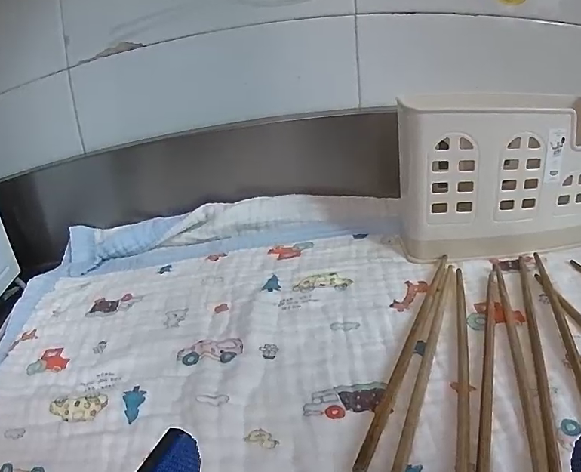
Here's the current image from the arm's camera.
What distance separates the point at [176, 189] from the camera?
It's roughly 51.6 centimetres from the lens.
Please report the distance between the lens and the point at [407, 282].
The point at [407, 282] sits about 37.9 centimetres away.
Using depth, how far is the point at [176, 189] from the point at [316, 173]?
My estimate is 15.8 centimetres.
